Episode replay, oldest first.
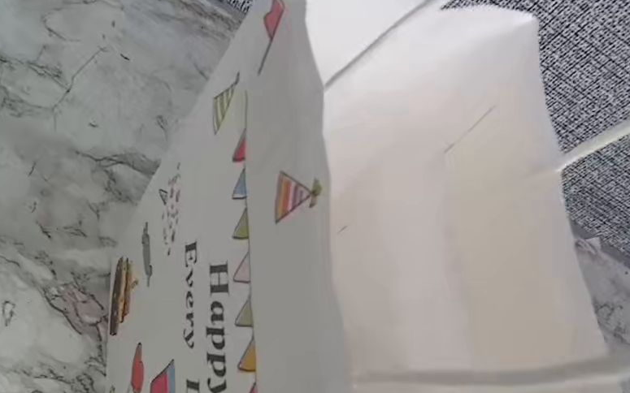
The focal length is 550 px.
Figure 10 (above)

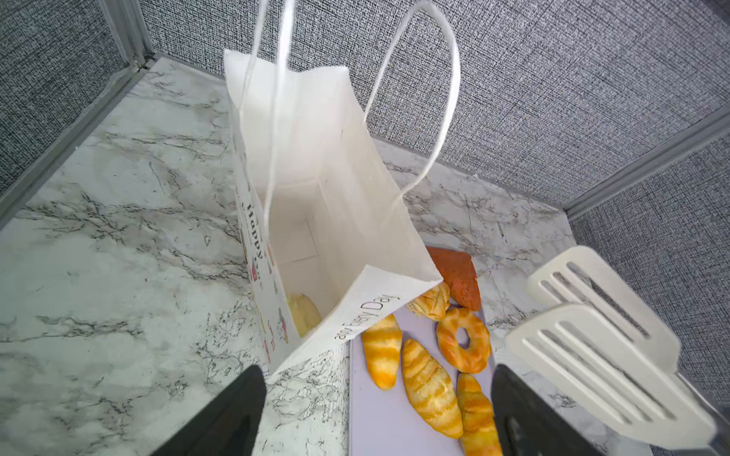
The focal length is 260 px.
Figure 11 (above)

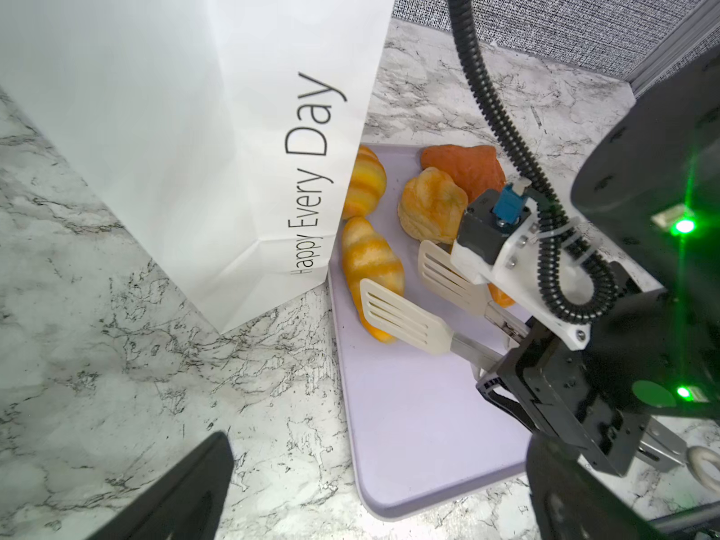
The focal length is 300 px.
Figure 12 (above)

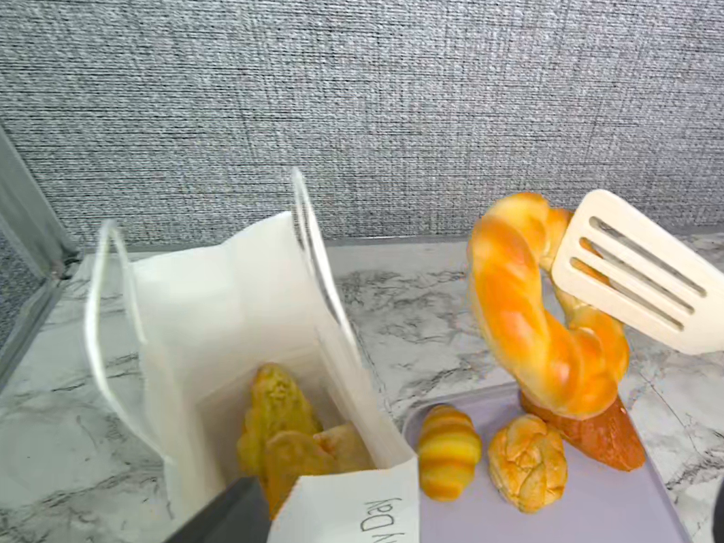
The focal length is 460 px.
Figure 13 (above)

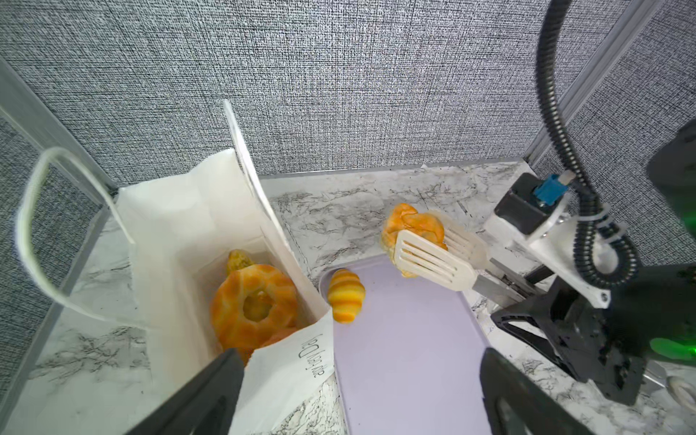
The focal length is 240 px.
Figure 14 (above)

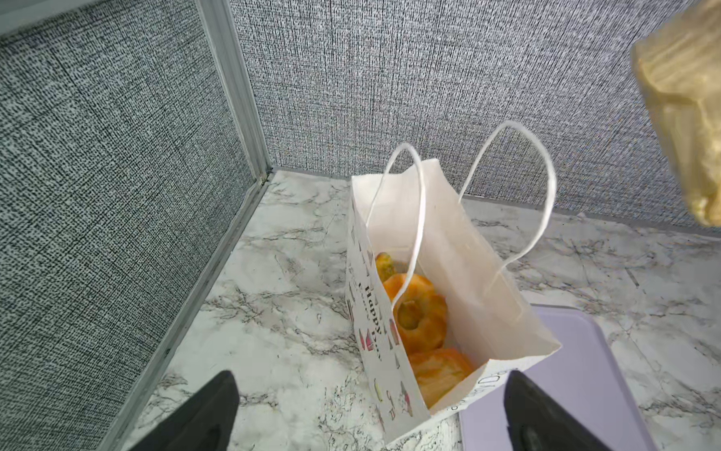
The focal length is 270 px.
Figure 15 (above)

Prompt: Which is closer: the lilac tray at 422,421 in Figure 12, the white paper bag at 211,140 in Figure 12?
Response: the white paper bag

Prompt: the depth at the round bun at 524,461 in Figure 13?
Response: about 44.7 centimeters

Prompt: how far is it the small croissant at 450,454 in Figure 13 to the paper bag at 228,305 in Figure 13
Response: about 24.8 centimeters

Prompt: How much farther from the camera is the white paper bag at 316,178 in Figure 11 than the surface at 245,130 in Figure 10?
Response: 19.9 centimeters

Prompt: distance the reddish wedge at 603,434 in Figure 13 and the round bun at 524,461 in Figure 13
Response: about 9.5 centimeters

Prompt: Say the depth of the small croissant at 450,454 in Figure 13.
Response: about 46.3 centimeters

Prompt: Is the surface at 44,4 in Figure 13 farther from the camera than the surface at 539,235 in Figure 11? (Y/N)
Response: N

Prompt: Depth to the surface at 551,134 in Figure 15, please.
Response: about 56.8 centimeters

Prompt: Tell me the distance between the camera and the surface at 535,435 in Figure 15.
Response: about 7.3 centimeters

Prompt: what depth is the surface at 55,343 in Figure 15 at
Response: about 33.8 centimeters

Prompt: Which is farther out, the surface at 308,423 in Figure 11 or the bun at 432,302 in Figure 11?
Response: the bun at 432,302 in Figure 11

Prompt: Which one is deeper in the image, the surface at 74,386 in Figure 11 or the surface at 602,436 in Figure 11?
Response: the surface at 602,436 in Figure 11

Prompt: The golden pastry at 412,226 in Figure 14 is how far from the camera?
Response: about 29.0 centimeters

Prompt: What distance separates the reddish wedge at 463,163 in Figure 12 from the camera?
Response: about 37.5 centimeters

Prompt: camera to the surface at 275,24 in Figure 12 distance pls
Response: about 9.4 centimeters

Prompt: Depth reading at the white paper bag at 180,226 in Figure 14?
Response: about 28.3 centimeters

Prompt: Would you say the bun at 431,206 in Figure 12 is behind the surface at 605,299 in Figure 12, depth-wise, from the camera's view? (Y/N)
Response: Y

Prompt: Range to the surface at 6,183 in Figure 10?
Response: about 36.2 centimeters

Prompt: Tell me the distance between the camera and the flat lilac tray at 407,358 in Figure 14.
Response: about 40.6 centimeters

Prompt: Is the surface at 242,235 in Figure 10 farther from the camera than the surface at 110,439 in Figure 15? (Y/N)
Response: N

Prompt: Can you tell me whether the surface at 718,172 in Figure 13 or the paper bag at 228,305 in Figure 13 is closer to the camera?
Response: the paper bag at 228,305 in Figure 13

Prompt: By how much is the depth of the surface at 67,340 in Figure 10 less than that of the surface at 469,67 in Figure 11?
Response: 19.8 centimeters

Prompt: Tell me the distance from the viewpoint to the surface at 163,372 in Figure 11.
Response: about 30.2 centimeters

